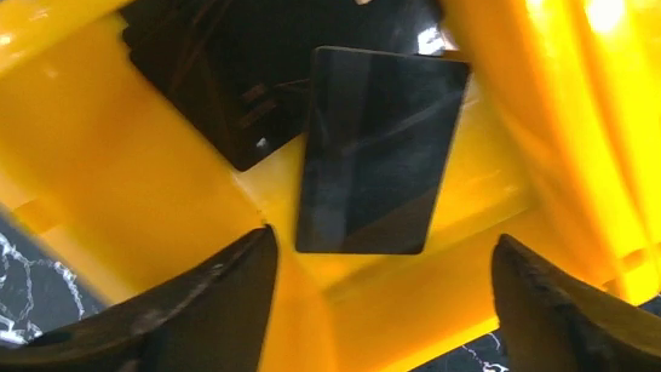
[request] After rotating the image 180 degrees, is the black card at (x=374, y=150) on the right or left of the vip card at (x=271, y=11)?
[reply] left
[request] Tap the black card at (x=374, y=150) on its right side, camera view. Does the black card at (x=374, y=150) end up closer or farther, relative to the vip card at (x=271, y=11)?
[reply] closer
